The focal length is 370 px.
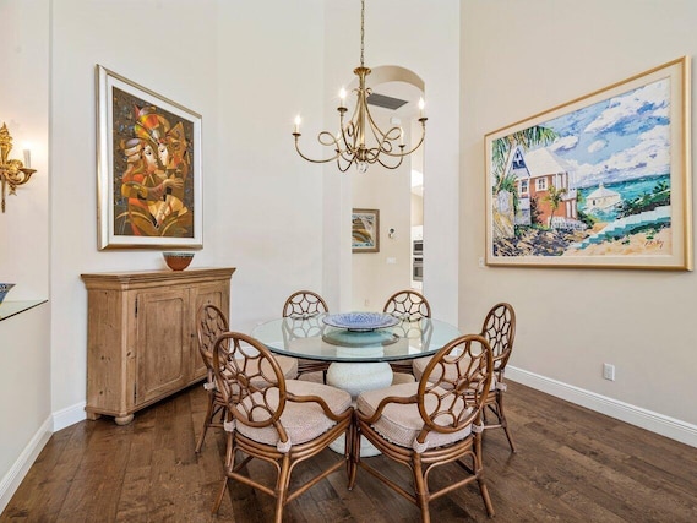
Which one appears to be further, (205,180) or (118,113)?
(205,180)

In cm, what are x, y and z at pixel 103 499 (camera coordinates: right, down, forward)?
(-119, 116, 183)

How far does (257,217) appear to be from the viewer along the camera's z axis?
4.09m

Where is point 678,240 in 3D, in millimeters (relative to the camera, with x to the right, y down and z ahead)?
(2097, -132, 2265)

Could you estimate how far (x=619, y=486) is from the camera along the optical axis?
1854 mm

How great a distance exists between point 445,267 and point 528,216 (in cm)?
105

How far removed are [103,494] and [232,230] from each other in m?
2.56

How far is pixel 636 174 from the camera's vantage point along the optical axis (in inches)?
96.7

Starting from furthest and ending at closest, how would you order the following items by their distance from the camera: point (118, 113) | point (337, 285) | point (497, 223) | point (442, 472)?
point (337, 285) > point (497, 223) > point (118, 113) > point (442, 472)

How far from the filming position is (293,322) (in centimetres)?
271

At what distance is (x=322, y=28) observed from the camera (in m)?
4.45

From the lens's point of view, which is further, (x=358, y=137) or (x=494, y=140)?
(x=494, y=140)

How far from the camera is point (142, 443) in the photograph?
2348mm

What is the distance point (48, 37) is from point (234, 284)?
2.40 m

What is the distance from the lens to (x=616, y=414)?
2615 millimetres

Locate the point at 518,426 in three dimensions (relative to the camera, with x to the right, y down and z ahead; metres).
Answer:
(1.19, 1.16, 2.53)

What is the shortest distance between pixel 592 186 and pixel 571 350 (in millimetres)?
1313

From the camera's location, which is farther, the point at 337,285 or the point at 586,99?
the point at 337,285

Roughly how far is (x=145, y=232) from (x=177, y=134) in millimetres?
966

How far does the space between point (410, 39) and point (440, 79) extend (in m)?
0.57

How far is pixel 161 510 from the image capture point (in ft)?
5.71

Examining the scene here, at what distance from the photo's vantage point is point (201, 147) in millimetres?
3671

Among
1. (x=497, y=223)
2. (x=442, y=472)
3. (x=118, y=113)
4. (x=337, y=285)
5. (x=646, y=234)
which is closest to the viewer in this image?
(x=442, y=472)
